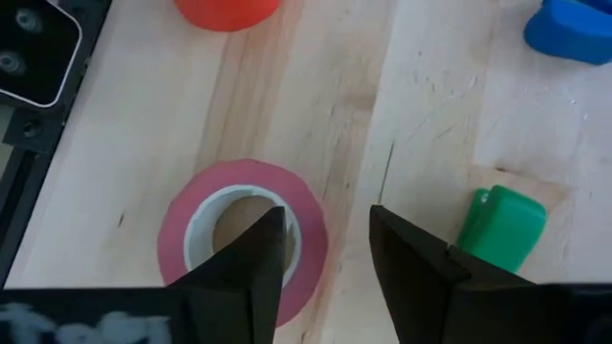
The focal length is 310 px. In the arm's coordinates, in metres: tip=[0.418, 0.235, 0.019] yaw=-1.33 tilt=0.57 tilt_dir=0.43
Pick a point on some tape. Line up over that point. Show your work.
Tape: at (232, 181)
Spot straight below the gripper: (336, 227)
Offset right in the image ≈ -0.040 m
Offset up in the image ≈ 0.017 m
Image right, in the arm's axes = (cos(yaw), sin(yaw)) = (cos(-1.33), sin(-1.33)) = (0.238, -0.971)
Image up, in the arm's axes = (-sin(yaw), cos(yaw)) = (0.971, 0.238)
Move = offset right × image right + offset up × image up = -0.040 × (0.238, -0.971) + 0.017 × (0.971, 0.238) = (0.007, 0.043) m
New position = tip + move = (0.418, 0.235) + (0.007, 0.043) = (0.425, 0.278) m
Distance to move = √(0.007² + 0.043²) = 0.044 m
Already lined up (within 0.02 m)? 0.044 ≥ 0.02, so no
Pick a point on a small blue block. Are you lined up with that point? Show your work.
Small blue block: at (568, 29)
Spot straight below the gripper: (336, 227)
Offset right in the image ≈ 0.098 m
Offset up in the image ≈ 0.080 m
Image right, in the arm's axes = (cos(yaw), sin(yaw)) = (cos(-1.33), sin(-1.33)) = (0.238, -0.971)
Image up, in the arm's axes = (-sin(yaw), cos(yaw)) = (0.971, 0.238)
Move = offset right × image right + offset up × image up = 0.098 × (0.238, -0.971) + 0.080 × (0.971, 0.238) = (0.101, -0.076) m
New position = tip + move = (0.418, 0.235) + (0.101, -0.076) = (0.519, 0.159) m
Distance to move = √(0.101² + (-0.076)²) = 0.126 m
Lined up (within 0.02 m)? 0.126 ≥ 0.02, so no
